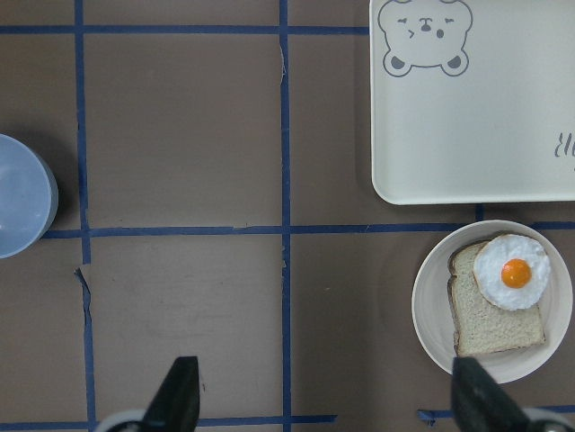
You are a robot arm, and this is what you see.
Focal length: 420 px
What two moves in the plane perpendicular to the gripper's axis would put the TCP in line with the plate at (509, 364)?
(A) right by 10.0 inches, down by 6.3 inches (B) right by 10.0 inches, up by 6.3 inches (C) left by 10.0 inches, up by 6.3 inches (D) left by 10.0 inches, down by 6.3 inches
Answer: A
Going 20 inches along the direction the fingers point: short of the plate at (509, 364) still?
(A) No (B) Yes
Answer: A
